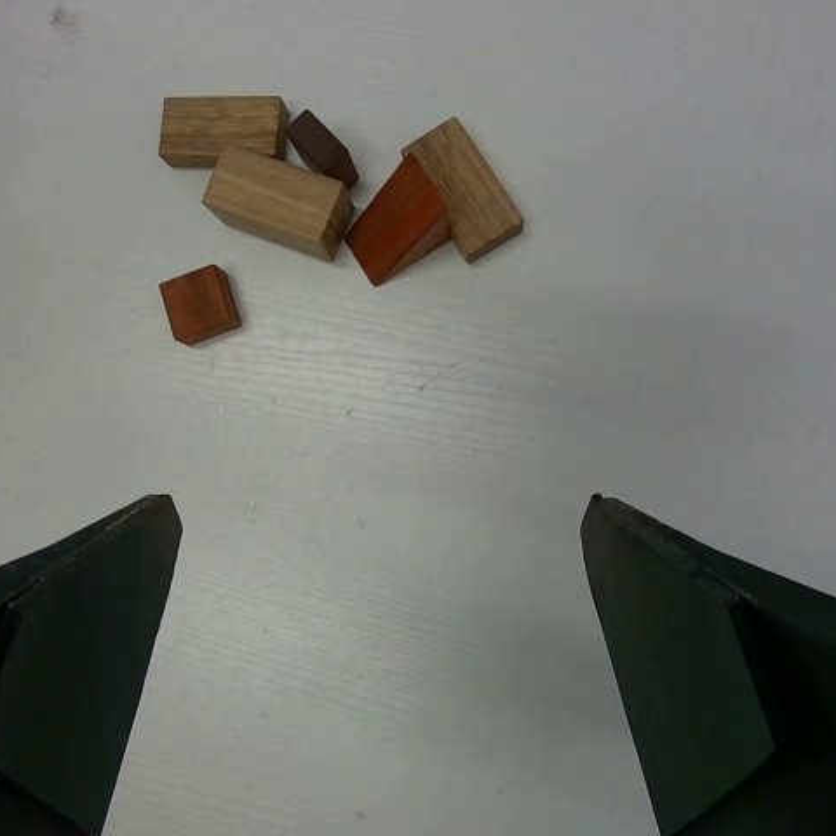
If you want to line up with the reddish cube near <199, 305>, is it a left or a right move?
Left.
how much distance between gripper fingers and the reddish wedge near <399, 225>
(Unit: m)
0.183 m.
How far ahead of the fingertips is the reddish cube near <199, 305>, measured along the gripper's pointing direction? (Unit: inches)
6.5 in.
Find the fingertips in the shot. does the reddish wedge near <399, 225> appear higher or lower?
Higher.
